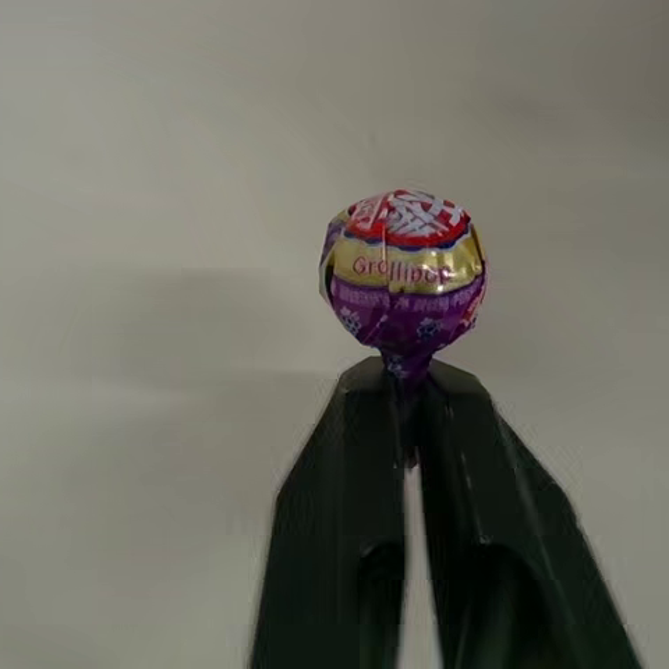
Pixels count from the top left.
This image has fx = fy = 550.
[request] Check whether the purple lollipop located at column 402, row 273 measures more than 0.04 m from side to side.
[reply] no
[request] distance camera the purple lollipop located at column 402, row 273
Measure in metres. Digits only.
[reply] 0.081
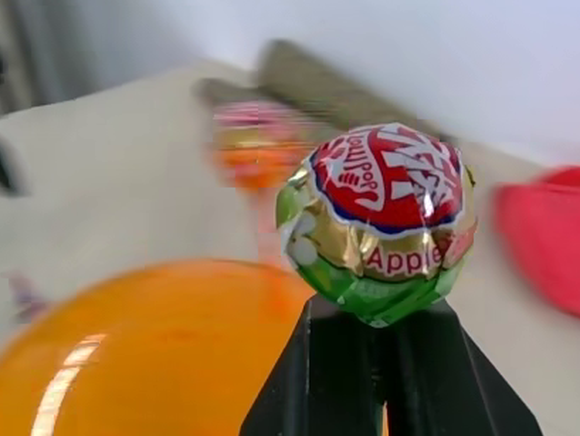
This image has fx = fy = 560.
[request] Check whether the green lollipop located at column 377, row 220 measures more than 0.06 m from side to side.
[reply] no
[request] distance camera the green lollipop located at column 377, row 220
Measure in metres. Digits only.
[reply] 0.068
